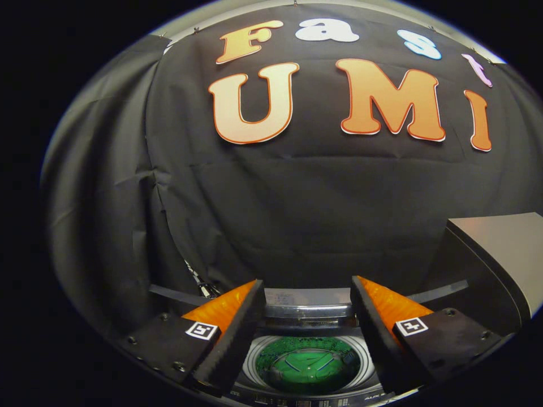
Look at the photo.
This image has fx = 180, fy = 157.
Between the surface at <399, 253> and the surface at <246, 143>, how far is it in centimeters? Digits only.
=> 76.9
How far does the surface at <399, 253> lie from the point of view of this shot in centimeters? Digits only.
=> 58.6
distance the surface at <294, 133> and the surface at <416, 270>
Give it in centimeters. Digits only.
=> 85.8
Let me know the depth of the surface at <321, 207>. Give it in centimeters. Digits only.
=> 61.0
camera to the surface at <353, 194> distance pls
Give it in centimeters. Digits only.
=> 56.1
